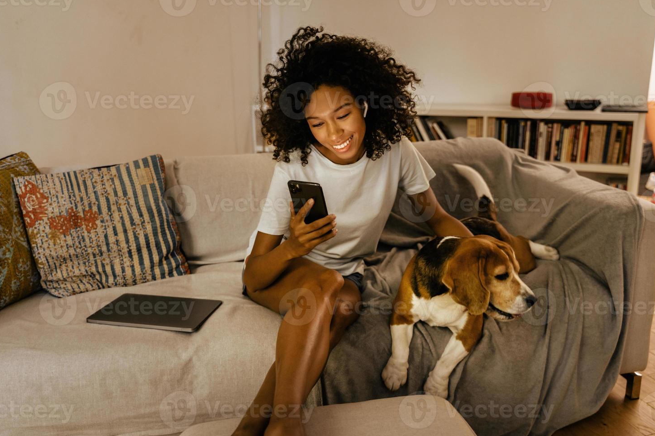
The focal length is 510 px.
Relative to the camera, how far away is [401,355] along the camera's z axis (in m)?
1.39

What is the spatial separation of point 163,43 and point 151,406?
6.61 ft

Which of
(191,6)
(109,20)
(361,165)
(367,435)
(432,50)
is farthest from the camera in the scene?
(432,50)

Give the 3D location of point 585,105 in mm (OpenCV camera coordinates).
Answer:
(1579, -688, 3136)

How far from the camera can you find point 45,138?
2075mm

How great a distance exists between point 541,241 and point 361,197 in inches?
30.0

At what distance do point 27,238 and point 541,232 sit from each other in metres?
1.71

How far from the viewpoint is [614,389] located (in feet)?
5.73

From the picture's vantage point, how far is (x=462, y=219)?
1.88m

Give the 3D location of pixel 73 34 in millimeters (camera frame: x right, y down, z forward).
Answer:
(-1058, -767, 2145)

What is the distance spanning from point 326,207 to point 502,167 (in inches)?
38.2

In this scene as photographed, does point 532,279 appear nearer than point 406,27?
Yes

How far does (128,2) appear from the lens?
95.1 inches

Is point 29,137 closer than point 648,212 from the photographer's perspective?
No

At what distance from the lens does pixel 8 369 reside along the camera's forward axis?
4.19 ft

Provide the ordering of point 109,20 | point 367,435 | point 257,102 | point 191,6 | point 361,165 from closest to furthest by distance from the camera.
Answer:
point 367,435, point 361,165, point 257,102, point 109,20, point 191,6

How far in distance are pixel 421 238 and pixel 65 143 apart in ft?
5.02

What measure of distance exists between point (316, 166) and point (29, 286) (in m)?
0.97

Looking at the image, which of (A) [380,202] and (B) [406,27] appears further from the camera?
(B) [406,27]

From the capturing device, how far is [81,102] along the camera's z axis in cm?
223

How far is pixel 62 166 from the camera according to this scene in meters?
1.83

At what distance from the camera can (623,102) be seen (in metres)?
3.28

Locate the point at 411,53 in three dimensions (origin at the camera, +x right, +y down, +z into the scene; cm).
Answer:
(60, -117, 365)
